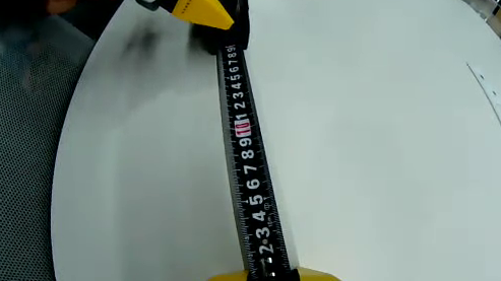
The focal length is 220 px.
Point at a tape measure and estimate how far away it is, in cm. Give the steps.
Position in the image: (251, 186)
Endpoints: (228, 170), (266, 162)
Size in the image = √((266 - 228)² + (170 - 162)²) = 39 px
Real size ≈ 2.5 cm
Distance = focal length × real size / size in the image = 220 × 2.5 / 39 = 14.1 cm
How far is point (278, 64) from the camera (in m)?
0.181
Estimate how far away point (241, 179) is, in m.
0.133
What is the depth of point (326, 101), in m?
0.167
